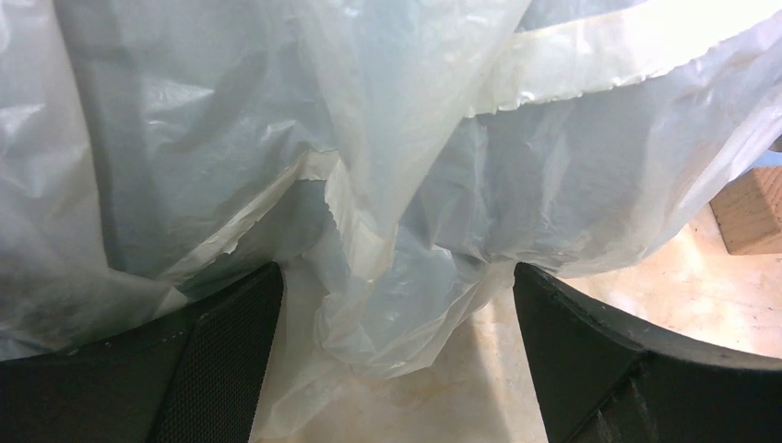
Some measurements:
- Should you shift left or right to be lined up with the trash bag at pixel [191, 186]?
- Left
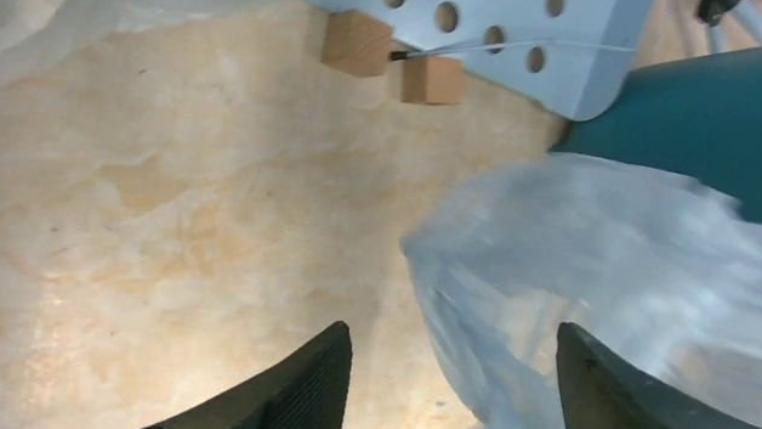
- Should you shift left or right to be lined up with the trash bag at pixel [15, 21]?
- Left
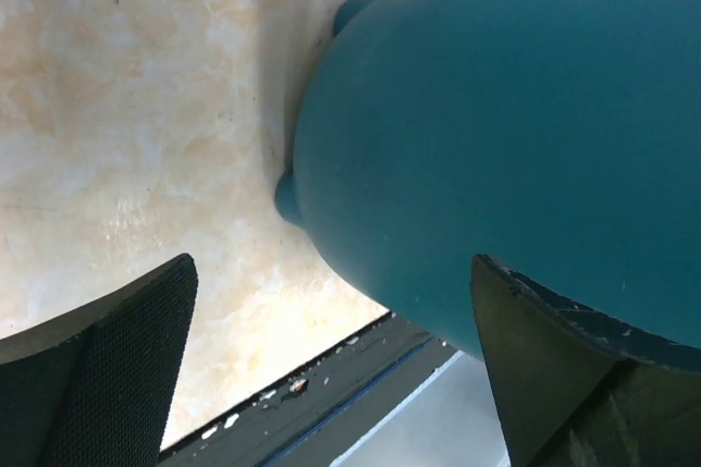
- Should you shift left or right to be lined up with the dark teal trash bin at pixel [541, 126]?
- Right
